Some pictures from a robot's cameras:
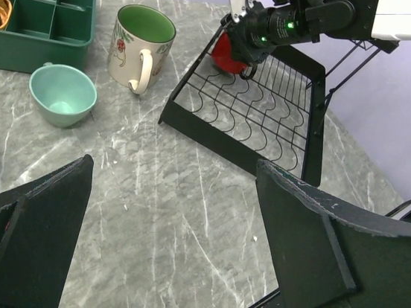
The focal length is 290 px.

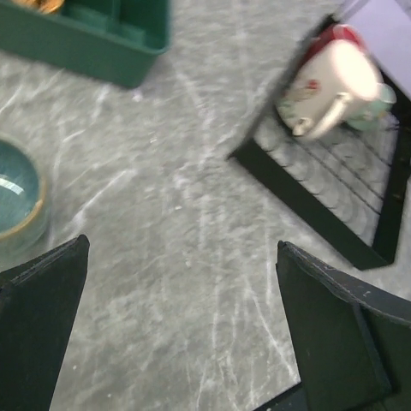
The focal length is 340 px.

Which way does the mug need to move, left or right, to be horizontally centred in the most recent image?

left

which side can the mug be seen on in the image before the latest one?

left

